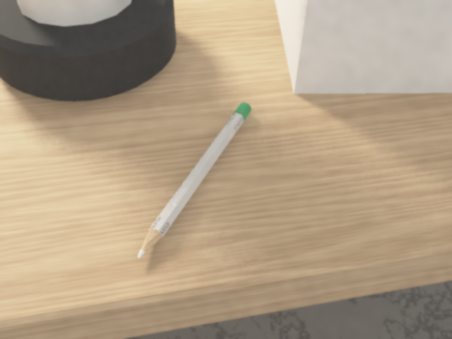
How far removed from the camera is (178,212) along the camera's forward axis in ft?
0.70

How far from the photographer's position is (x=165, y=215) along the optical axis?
0.683 ft

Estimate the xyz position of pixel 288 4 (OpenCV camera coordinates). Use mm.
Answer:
(37, -98, 292)

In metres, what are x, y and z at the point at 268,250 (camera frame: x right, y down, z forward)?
(0.017, 0.034, 0.205)

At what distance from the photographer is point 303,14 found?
247 millimetres

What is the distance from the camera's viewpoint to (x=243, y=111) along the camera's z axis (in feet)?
0.84

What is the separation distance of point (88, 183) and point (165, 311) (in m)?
0.07

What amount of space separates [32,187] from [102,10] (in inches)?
3.94

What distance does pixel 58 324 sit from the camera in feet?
0.62

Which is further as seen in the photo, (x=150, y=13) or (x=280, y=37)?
(x=280, y=37)

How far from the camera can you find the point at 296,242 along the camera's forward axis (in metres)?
0.21

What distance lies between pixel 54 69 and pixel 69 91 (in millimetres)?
14

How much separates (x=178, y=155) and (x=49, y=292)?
0.09 m

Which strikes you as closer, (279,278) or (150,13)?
(279,278)

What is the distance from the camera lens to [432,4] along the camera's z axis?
0.788 ft

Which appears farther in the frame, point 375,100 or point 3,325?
point 375,100

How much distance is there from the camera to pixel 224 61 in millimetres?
298

